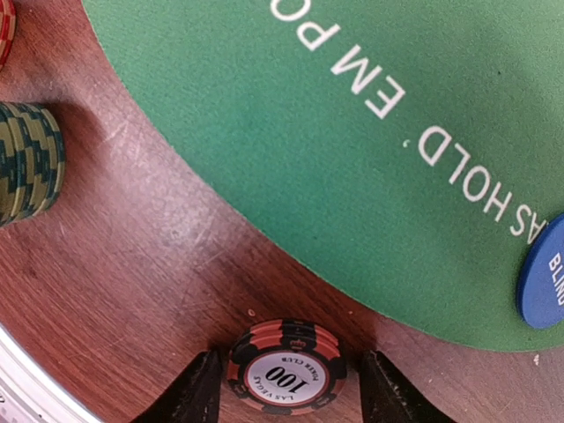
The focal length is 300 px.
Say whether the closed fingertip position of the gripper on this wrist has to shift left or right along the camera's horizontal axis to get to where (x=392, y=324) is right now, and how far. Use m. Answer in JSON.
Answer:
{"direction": "right", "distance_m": 0.033}

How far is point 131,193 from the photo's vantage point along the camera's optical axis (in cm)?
8.0

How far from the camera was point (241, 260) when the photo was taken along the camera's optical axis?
3.30 inches

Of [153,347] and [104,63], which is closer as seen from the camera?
[104,63]

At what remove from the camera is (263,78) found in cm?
7.0

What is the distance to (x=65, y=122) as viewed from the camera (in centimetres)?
7.5

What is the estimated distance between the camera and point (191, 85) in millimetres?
71

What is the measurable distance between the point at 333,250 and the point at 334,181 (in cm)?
1.9

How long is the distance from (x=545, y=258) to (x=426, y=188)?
5.6 centimetres

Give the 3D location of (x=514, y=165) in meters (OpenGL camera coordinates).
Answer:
(0.070, 0.014, -0.073)

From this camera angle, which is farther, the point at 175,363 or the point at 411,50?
the point at 175,363

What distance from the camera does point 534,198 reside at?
75 mm

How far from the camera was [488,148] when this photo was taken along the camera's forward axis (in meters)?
0.072

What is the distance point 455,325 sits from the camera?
8.6 centimetres

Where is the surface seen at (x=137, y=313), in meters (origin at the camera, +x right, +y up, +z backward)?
(-0.051, -0.035, -0.090)

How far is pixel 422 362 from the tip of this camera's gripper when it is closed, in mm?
49

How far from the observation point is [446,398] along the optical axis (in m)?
0.098

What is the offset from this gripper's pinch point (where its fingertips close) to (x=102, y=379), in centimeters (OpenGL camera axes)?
(-8.3, -2.0, -0.8)

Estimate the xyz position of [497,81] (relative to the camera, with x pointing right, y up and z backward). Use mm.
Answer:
(62, 38, -67)

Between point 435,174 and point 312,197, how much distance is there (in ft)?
0.115

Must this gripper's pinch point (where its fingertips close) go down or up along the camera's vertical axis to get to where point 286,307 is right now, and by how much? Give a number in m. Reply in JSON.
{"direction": "up", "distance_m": 0.025}

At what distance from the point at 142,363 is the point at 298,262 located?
0.245ft

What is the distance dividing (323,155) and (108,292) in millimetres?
83
